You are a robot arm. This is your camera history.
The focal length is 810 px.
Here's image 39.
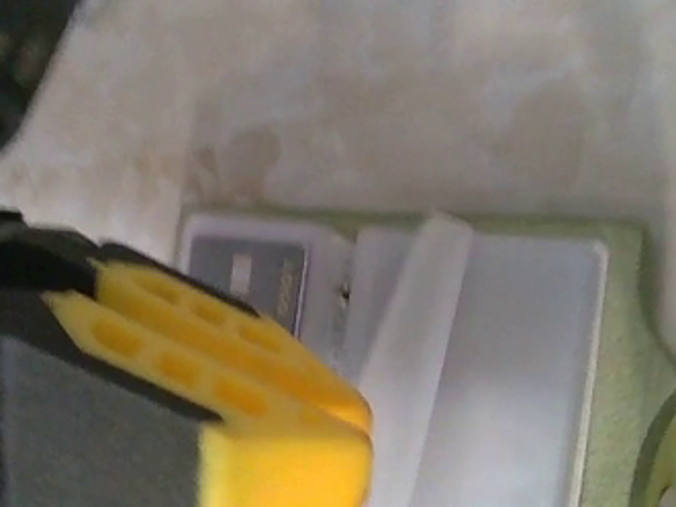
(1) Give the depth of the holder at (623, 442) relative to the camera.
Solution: 176 mm.
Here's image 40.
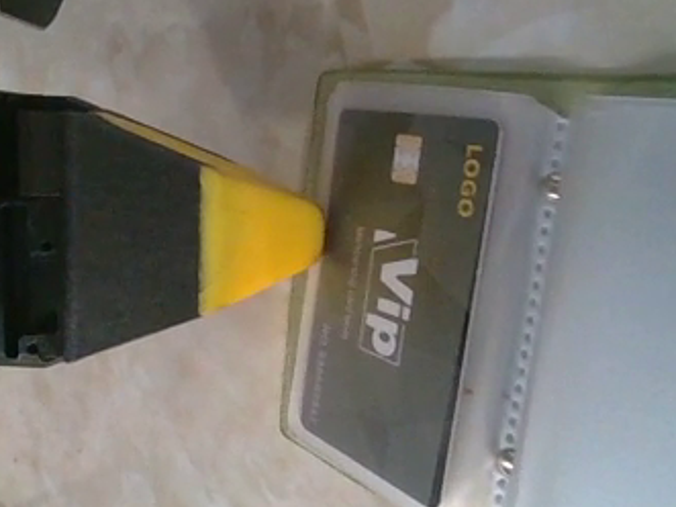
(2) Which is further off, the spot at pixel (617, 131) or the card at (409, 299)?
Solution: The card at (409, 299).
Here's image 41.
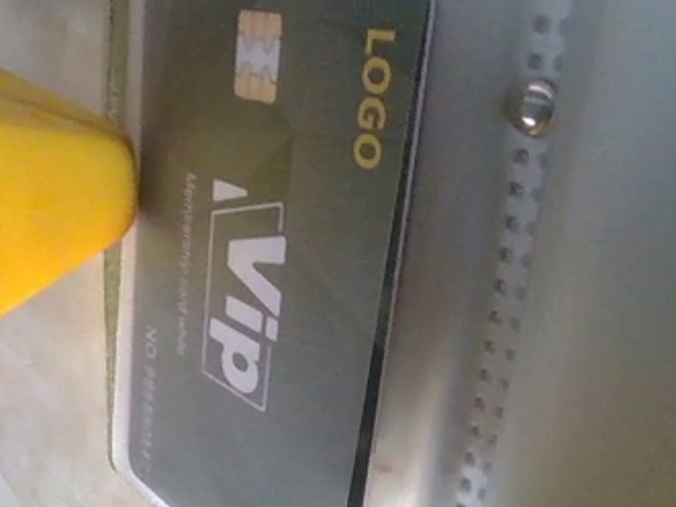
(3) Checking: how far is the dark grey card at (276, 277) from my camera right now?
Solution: 106 mm.
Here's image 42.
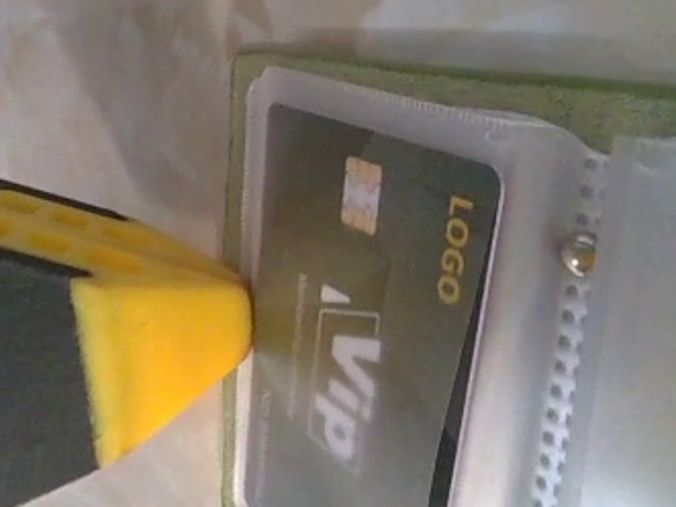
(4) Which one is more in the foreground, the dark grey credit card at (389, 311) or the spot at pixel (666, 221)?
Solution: The spot at pixel (666, 221).
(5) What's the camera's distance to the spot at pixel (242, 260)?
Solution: 164 mm.
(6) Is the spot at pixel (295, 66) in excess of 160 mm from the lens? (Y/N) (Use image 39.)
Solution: Y.
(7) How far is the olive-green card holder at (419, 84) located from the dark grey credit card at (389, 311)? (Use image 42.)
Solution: 37 mm.
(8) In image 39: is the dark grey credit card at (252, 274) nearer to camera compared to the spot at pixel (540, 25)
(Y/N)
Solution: N.
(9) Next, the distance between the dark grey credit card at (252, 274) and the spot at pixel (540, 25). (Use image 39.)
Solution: 103 mm.
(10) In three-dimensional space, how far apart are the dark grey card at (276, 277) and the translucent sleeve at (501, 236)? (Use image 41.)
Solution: 29 mm.
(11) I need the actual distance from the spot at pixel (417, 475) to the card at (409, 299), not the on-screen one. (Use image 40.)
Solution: 40 mm.
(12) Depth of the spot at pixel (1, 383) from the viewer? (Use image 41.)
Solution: 189 mm.
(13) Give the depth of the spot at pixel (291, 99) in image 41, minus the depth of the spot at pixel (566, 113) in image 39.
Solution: -95 mm.
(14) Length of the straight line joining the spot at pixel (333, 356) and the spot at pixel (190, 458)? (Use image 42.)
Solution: 75 mm.
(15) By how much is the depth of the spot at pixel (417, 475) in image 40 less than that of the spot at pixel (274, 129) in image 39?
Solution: 69 mm.
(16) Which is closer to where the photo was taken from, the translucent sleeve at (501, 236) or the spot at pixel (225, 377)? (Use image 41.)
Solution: The translucent sleeve at (501, 236).
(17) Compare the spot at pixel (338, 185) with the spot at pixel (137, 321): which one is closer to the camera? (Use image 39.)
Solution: The spot at pixel (137, 321).
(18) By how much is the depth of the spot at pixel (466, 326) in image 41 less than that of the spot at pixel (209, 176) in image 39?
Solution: 179 mm.
